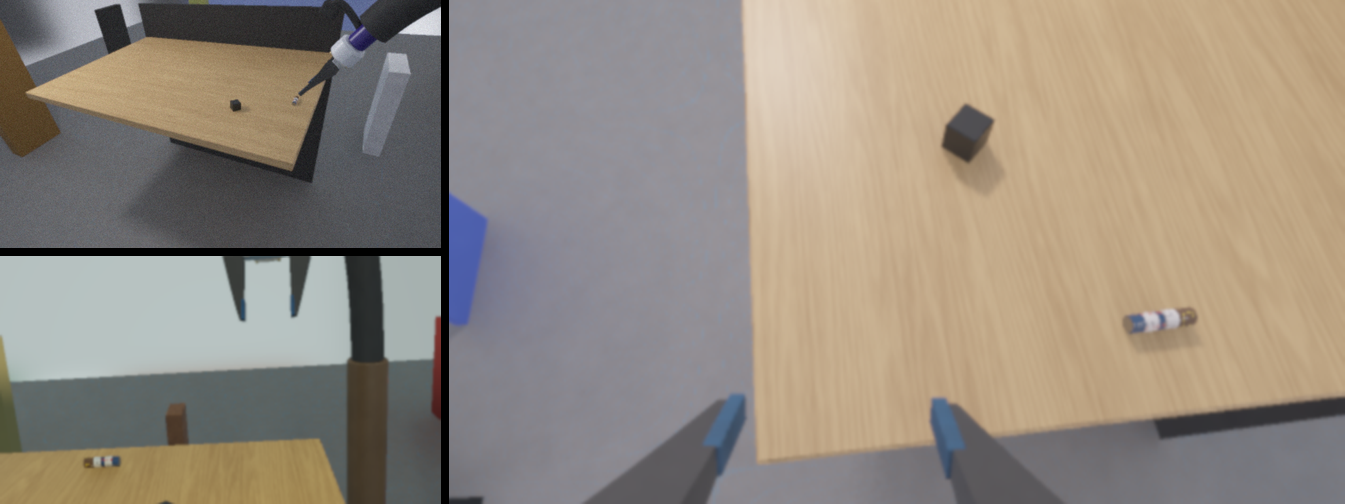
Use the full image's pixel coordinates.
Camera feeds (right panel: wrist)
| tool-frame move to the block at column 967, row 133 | Right by 10 centimetres / up by 11 centimetres / forward by 27 centimetres. |
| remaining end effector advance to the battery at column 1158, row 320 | 18 centimetres. |
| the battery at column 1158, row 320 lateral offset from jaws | Right by 23 centimetres. |
